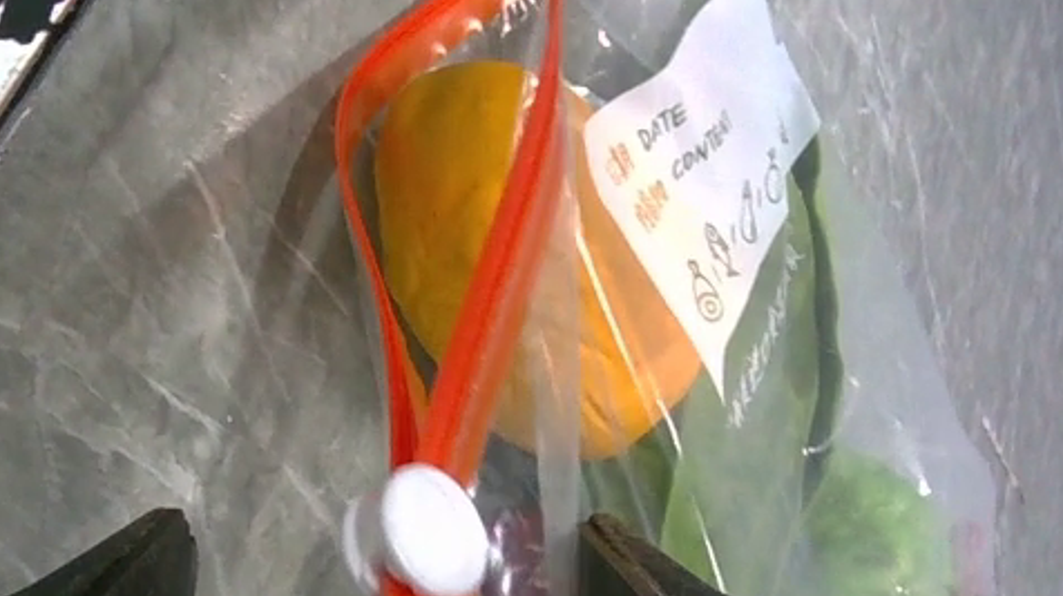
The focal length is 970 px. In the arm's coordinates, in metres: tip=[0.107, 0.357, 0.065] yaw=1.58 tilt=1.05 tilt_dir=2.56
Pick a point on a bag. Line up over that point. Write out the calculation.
Bag: pixel (657, 364)
Going straight down, the gripper lands at: (179, 489)
Error right in the picture ≈ 0.065 m
Error up in the picture ≈ 0.025 m
Picture right, in the arm's axes = (cos(yaw), sin(yaw)) = (cos(1.58), sin(1.58)) = (-0.009, 1.000)
Picture up, in the arm's axes = (-sin(yaw), cos(yaw)) = (-1.000, -0.009)
Move = error right × picture right + error up × picture up = 0.065 × (-0.009, 1.000) + 0.025 × (-1.000, -0.009) = (-0.026, 0.065) m
Goal = tip + move = (0.107, 0.357) + (-0.026, 0.065) = (0.081, 0.422) m
Distance to move = √((-0.026)² + 0.065²) = 0.070 m
Already lined up (within 0.02 m)? 0.070 ≥ 0.02, so no
